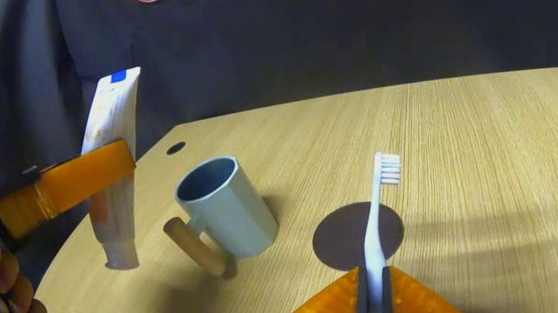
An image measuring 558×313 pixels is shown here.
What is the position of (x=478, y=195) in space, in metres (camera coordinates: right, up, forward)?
(0.192, -0.047, 0.243)

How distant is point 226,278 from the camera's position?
30.1 cm

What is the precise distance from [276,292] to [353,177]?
0.181 m

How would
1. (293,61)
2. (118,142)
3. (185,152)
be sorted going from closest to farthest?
(118,142), (293,61), (185,152)

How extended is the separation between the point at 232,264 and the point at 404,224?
19.3cm

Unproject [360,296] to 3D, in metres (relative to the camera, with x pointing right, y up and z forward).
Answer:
(0.031, -0.070, 0.113)

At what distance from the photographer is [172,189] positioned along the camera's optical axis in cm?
53.7

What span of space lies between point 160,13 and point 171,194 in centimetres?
49.7

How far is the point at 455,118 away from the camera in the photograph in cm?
36.2

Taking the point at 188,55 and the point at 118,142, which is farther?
the point at 188,55

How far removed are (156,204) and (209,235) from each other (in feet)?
0.862

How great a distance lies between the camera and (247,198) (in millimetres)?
295

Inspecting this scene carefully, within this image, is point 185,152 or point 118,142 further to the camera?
point 185,152

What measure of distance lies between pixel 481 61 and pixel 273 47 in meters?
0.415

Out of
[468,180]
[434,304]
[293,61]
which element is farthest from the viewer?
[293,61]

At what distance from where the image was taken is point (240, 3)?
54.0cm

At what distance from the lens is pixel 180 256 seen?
365 millimetres

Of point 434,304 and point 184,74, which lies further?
point 184,74

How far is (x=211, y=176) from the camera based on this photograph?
33.5 cm

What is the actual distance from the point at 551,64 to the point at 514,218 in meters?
0.418

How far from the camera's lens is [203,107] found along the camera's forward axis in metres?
0.802

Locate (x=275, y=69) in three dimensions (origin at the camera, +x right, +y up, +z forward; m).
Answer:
(-0.015, 0.212, 0.628)

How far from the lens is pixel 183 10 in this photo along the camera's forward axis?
0.605 meters
